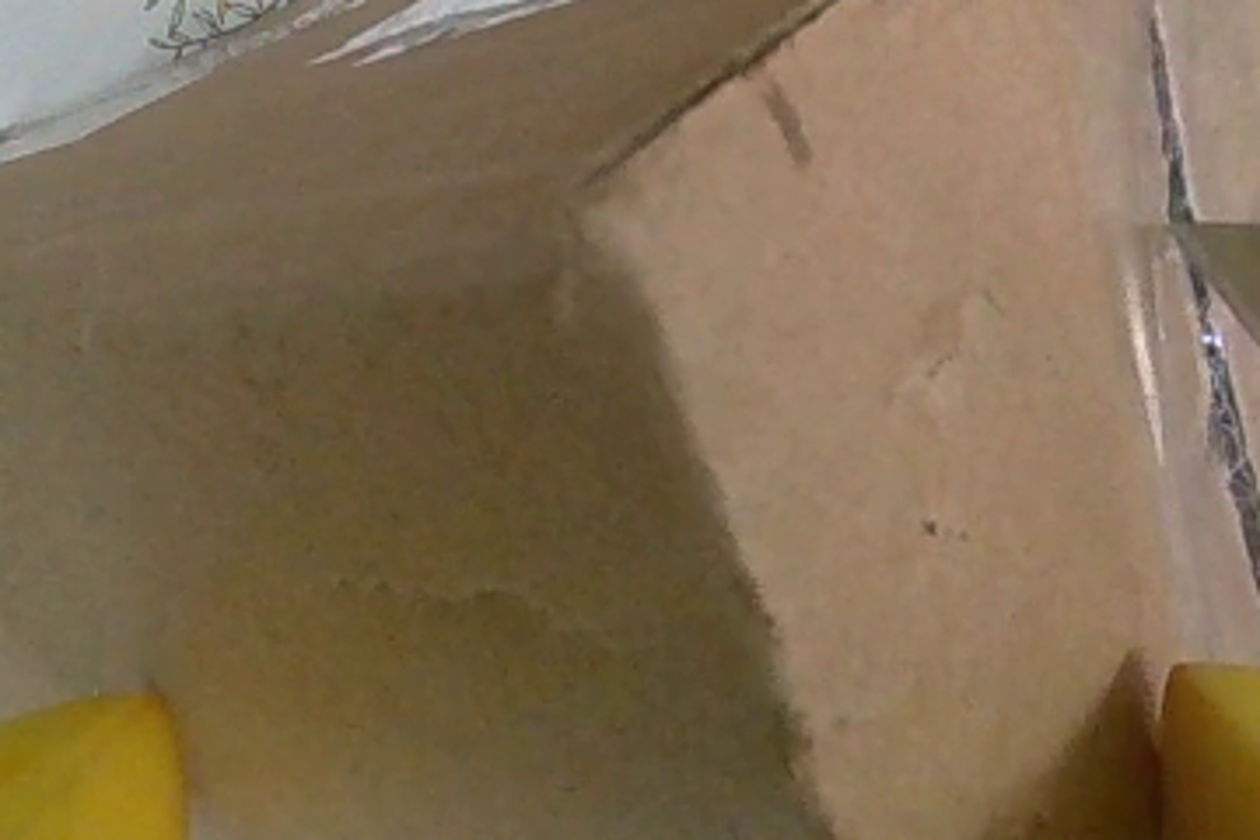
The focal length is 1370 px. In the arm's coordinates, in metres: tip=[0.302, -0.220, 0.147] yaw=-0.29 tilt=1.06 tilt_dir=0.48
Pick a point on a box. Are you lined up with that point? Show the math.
Box: pixel (540, 561)
Where the gripper would land if lowered vertically: (650, 749)
Offset right in the image: about -0.030 m
Offset up in the image: about 0.014 m
Image right, in the arm's axes = (cos(yaw), sin(yaw)) = (cos(-0.29), sin(-0.29)) = (0.958, -0.286)
Image up, in the arm's axes = (-sin(yaw), cos(yaw)) = (0.286, 0.958)
Move = offset right * image right + offset up * image up = -0.030 * (0.958, -0.286) + 0.014 * (0.286, 0.958) = (-0.025, 0.022) m
New position = tip + move = (0.302, -0.220) + (-0.025, 0.022) = (0.277, -0.198) m
Distance to move = sqrt((-0.025)^2 + 0.022^2) = 0.033 m
Lined up (within 0.02 m)? 0.033 >= 0.02, so no
